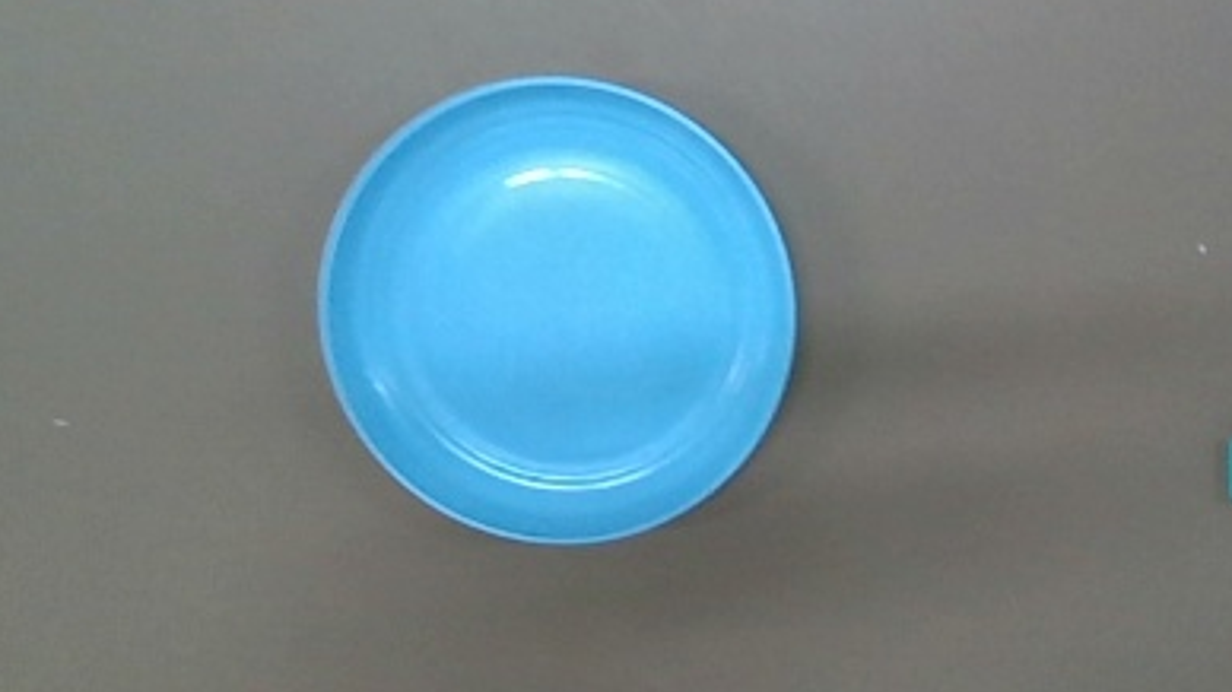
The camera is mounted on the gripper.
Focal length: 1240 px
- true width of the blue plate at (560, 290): 20 cm
